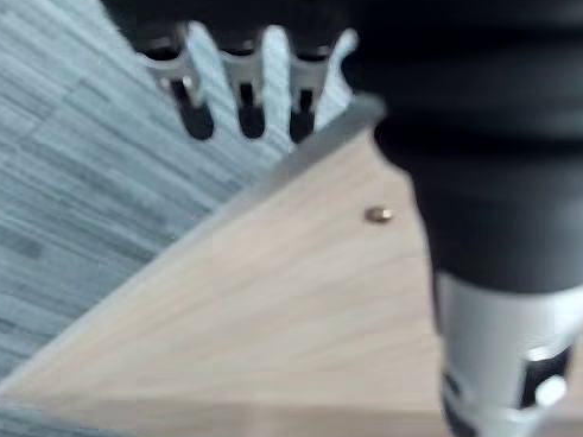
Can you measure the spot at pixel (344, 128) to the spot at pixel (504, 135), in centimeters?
I get 6.5 centimetres.

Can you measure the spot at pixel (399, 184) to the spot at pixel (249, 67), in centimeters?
I get 7.9 centimetres.

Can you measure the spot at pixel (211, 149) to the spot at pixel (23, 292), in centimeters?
I get 54.9 centimetres.

